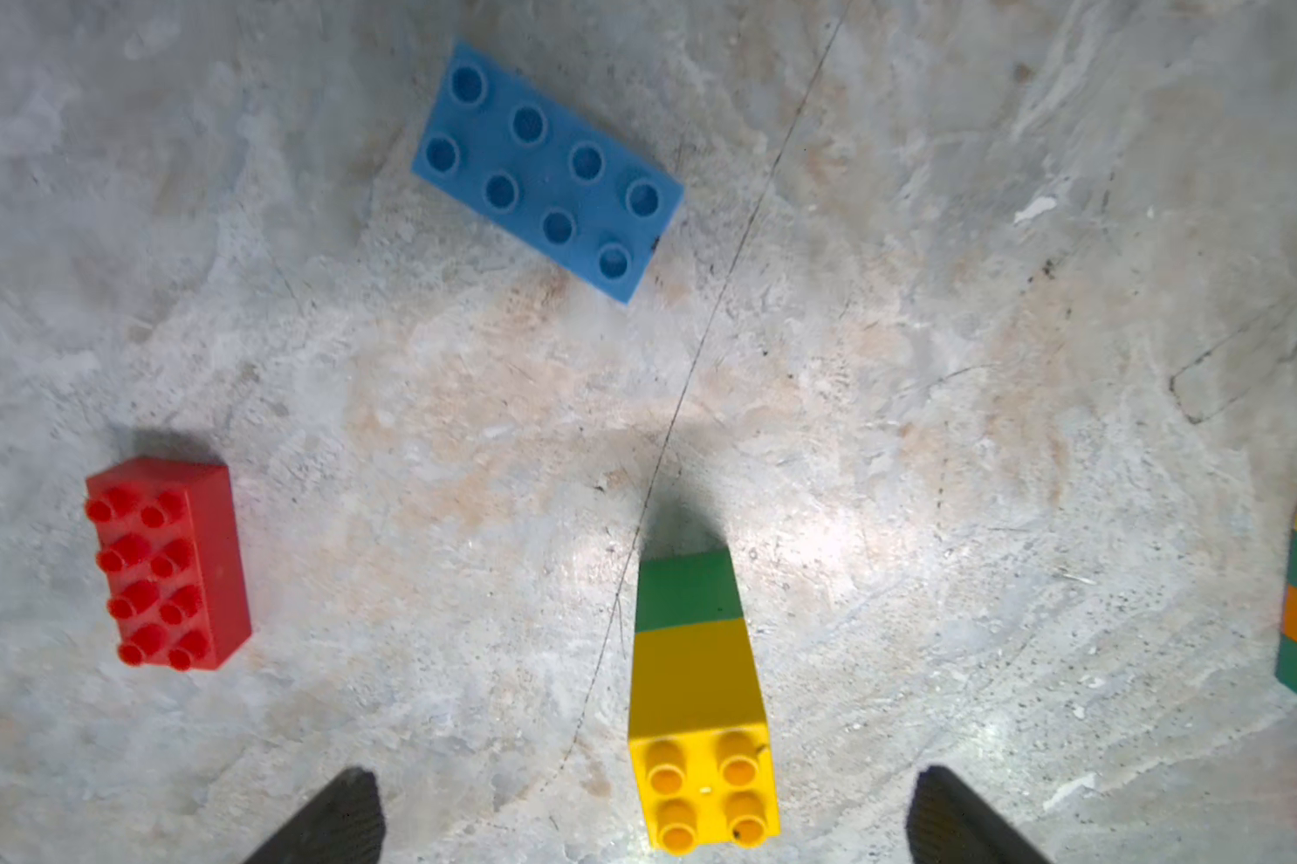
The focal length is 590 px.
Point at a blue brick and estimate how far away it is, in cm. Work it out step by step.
Pixel: (546, 171)
Edges: (433, 103), (655, 244)
Size in pixels = sqrt((655 - 433)**2 + (244 - 103)**2) = 263 px
Real size ~ 6.3 cm
Distance = focal length * real size / size in pixels = 590 * 6.3 / 263 = 14.1 cm
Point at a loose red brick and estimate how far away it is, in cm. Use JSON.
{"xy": [171, 560], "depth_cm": 18.3}
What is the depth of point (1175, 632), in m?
0.20
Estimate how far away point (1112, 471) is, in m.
0.19
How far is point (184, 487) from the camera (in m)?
0.18
